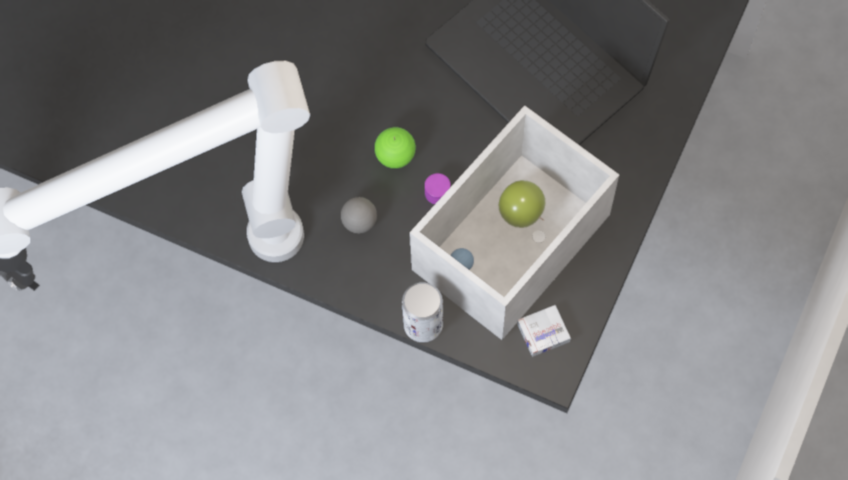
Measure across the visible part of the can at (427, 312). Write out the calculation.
Real span ≈ 6.4 cm
Opposite edges: (403, 312), (442, 312)
Apparent span = 442 − 403 = 39 px
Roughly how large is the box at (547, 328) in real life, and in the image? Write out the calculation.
Real span ≈ 7.0 cm
Opposite edges: (525, 338), (562, 322)
Apparent span = √((562 − 525)² + (338 − 322)²) = 40 px
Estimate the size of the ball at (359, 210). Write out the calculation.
Real span ≈ 6.0 cm
Opposite edges: (359, 197), (359, 232)
Apparent span = 232 − 197 = 35 px
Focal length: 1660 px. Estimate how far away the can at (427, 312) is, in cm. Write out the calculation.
Depth = focal length × real span ÷ apparent span = 1660 × 6.4 ÷ 39 = 272.4 cm
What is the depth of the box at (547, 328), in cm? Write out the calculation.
Depth = focal length × real span ÷ apparent span = 1660 × 7.0 ÷ 40 = 290.5 cm
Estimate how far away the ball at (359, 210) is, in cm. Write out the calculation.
Depth = focal length × real span ÷ apparent span = 1660 × 6.0 ÷ 35 = 284.6 cm
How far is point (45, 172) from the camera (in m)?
2.955
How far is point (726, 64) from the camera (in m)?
3.876
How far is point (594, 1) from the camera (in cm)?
293.9
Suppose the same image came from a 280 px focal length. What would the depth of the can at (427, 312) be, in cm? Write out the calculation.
Depth = focal length × real span ÷ apparent span = 280 × 6.4 ÷ 39 = 45.9 cm
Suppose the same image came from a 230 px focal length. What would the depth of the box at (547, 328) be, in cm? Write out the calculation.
Depth = focal length × real span ÷ apparent span = 230 × 7.0 ÷ 40 = 40.2 cm
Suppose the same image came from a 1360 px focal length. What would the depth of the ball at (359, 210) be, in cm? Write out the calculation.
Depth = focal length × real span ÷ apparent span = 1360 × 6.0 ÷ 35 = 233.1 cm
